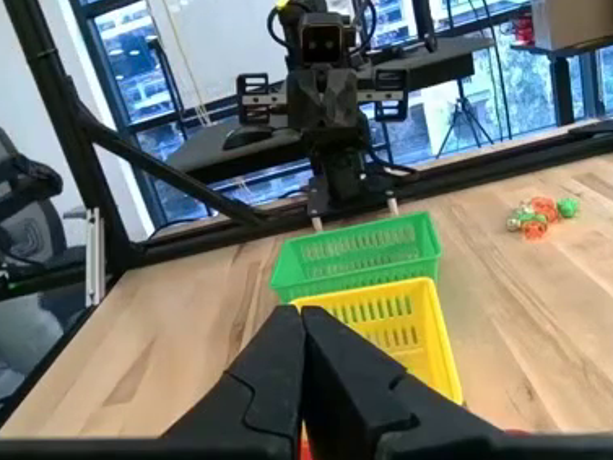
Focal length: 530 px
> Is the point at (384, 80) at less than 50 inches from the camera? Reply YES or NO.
YES.
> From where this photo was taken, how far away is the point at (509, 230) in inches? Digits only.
23
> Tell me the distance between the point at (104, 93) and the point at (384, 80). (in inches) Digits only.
137
